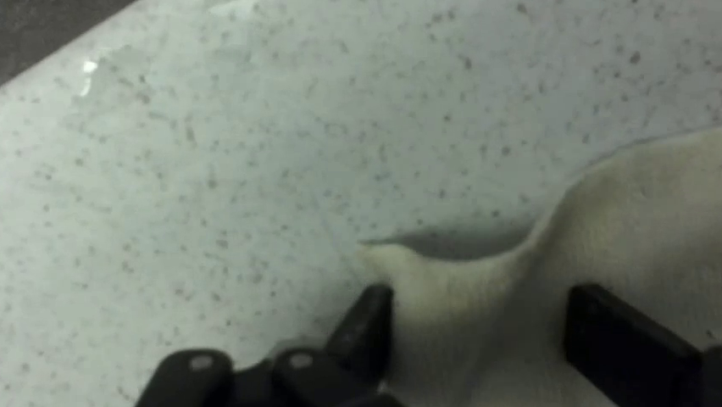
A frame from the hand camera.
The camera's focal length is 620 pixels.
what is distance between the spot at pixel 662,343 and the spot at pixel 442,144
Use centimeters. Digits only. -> 6.5
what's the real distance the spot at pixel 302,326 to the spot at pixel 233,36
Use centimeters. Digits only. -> 7.5
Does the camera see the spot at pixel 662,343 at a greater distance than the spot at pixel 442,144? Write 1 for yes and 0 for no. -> 0
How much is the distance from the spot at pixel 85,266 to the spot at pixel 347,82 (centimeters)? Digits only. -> 8.2
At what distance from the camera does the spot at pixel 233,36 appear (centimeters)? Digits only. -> 14.7
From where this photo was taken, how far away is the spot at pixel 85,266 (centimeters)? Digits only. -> 15.9
